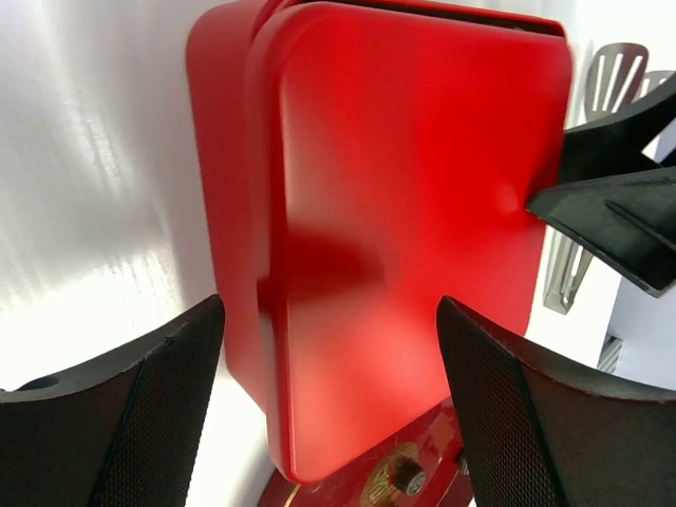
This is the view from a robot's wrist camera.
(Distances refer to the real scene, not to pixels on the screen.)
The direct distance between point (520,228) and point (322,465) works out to 14.8 cm.
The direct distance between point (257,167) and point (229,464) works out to 19.0 cm.
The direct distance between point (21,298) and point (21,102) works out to 6.7 cm.
